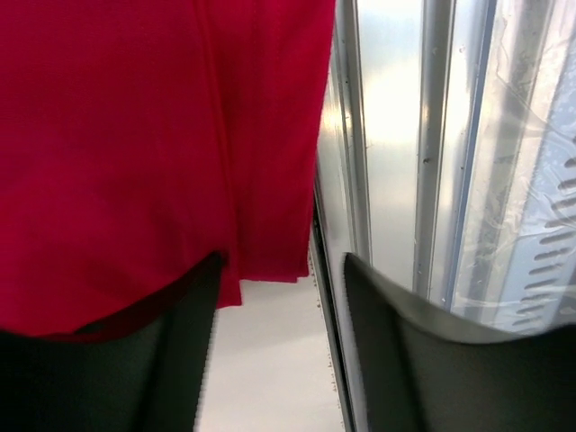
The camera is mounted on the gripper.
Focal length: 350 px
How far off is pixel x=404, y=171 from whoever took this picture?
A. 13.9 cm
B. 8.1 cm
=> A.
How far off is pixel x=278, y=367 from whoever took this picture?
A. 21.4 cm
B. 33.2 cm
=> A.
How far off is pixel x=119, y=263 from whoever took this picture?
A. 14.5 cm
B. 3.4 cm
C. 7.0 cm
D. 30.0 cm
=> A.
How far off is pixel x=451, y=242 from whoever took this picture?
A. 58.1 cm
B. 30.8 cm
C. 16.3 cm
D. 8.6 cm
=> C.
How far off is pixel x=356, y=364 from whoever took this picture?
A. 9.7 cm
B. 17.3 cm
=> A.
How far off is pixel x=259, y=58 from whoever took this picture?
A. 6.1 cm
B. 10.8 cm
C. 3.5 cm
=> B.
